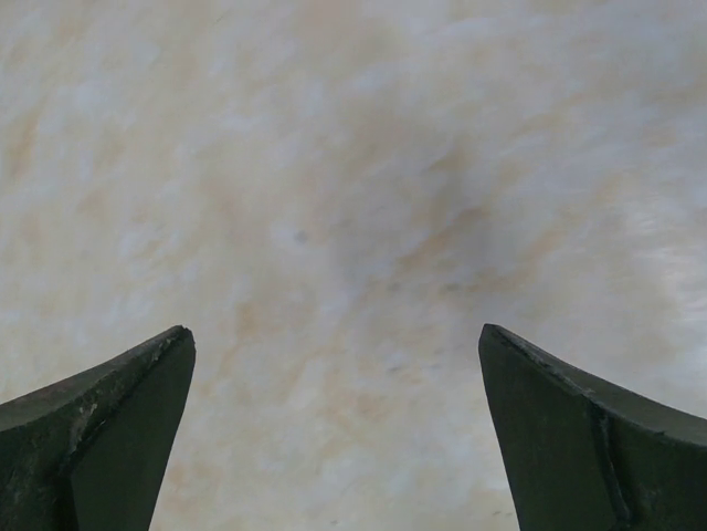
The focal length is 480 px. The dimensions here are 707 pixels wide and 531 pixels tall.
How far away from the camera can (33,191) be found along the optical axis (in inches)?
12.51

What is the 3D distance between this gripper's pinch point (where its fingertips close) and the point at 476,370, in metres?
0.102

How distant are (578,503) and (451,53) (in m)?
0.193

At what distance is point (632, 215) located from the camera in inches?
7.79

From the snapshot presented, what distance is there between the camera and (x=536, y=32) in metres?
0.207

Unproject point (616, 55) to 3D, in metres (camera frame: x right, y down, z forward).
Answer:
(0.109, -0.086, 0.197)

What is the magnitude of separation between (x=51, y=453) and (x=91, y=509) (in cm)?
1.9

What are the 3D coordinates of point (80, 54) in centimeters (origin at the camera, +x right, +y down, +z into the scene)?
(-17.2, -13.2, 29.7)

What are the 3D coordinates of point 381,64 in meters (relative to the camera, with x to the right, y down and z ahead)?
(0.014, -0.097, 0.231)

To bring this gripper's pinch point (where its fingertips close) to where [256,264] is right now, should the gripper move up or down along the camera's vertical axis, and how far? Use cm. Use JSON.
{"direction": "up", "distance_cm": 2.2}

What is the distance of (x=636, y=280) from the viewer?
199 millimetres

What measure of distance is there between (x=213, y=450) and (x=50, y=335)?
5.70 inches

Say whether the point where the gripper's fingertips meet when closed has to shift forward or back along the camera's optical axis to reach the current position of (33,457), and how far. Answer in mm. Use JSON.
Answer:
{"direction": "back", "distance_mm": 78}

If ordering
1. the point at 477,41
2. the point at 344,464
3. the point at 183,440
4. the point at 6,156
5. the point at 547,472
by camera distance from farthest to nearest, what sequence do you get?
the point at 6,156 → the point at 183,440 → the point at 344,464 → the point at 477,41 → the point at 547,472

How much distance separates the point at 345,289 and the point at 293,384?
6.1 cm

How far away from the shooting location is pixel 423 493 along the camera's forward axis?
0.774 feet

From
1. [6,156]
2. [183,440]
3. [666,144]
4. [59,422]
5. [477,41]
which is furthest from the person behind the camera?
[6,156]

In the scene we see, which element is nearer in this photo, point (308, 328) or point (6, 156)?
point (308, 328)

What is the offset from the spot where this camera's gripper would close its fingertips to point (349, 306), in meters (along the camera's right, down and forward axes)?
(0.003, 0.000, 0.095)

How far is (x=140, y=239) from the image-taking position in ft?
0.945

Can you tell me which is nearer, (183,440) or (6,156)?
(183,440)

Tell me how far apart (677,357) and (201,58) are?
0.906 feet

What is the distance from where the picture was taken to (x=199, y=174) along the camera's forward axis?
10.66 inches

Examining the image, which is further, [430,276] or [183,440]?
[183,440]

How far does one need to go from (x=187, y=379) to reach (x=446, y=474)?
0.485 feet

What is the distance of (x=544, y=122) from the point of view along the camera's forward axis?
0.208 meters

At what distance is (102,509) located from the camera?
0.091 metres
